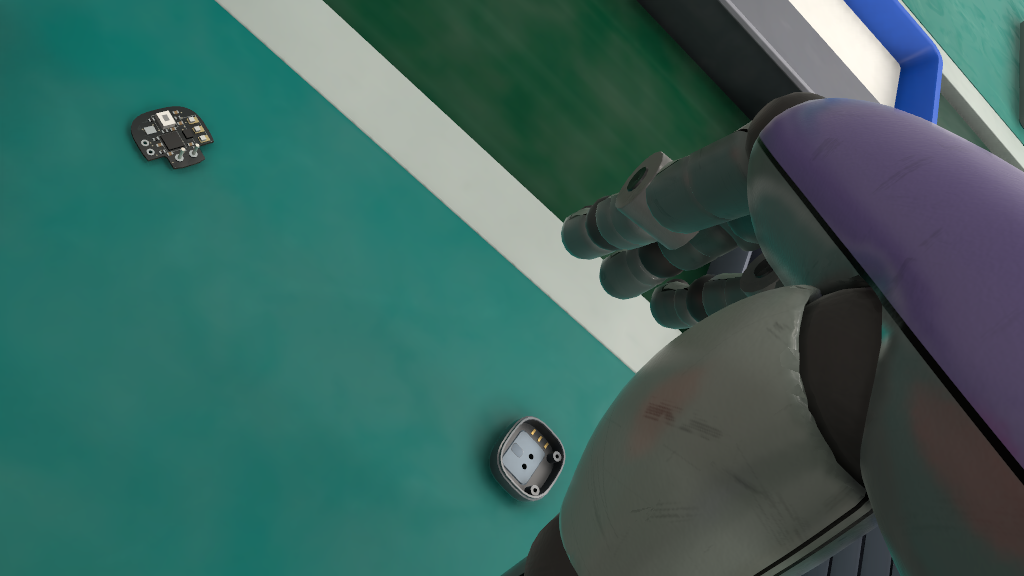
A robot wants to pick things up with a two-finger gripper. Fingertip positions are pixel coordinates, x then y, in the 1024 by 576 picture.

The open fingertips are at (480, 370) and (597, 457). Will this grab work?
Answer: No

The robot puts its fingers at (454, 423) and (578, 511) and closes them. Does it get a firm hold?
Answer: Yes

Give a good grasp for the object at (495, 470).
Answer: [[478, 415], [564, 503]]

